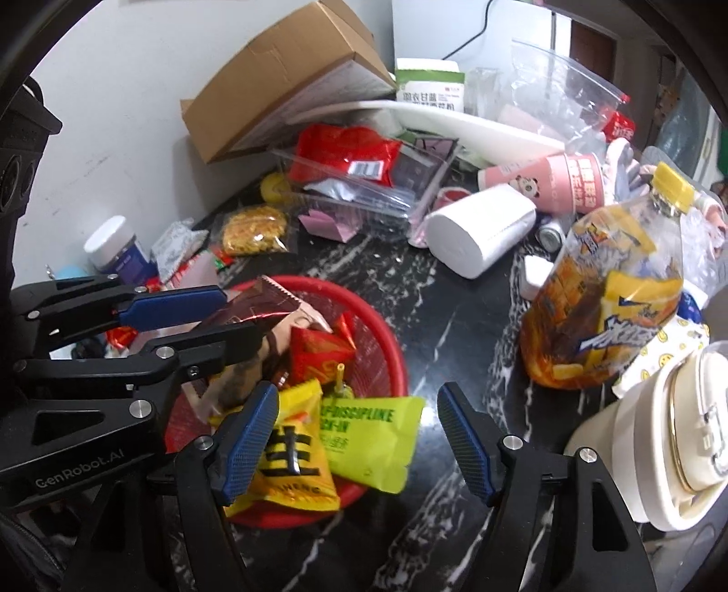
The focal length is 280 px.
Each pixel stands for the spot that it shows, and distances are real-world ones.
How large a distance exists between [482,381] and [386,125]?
374 mm

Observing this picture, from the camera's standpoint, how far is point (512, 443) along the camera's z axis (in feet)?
0.231

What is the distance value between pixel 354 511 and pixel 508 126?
38.2 cm

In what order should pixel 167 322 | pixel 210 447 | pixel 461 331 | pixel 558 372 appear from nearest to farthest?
pixel 210 447 → pixel 167 322 → pixel 558 372 → pixel 461 331

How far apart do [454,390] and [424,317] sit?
15.6 cm

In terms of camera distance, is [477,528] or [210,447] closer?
[210,447]

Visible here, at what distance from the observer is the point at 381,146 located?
0.307 m

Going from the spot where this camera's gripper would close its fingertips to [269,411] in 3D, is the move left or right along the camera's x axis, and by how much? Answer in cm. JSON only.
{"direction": "left", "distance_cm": 3.7}

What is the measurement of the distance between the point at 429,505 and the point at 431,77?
59.4cm

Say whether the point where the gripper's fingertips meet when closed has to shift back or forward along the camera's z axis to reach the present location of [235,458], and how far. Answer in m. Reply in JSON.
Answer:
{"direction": "back", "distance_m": 0.059}

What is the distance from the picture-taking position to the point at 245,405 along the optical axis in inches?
3.70

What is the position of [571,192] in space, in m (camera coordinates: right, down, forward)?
(0.261, -0.145, 0.247)

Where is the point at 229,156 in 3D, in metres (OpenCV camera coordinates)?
(-0.179, -0.213, 0.316)

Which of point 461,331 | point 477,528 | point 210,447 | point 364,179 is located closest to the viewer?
point 210,447

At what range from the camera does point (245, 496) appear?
0.357ft

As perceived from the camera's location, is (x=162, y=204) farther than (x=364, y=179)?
Yes

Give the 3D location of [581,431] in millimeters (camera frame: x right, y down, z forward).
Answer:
(167, 90, 145)

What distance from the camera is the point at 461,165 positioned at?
41.7cm

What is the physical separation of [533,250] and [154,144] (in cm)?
55.2

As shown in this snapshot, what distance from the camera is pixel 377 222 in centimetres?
31.8

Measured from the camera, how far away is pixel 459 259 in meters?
0.273

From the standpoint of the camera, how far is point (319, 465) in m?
0.123

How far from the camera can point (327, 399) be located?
173 mm

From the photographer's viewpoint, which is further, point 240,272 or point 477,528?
point 240,272

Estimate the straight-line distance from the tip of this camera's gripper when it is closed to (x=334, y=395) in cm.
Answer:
5.0

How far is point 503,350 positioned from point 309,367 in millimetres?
174

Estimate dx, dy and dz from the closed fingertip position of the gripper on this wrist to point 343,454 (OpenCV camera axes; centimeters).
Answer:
(-0.9, 3.9, 0.6)
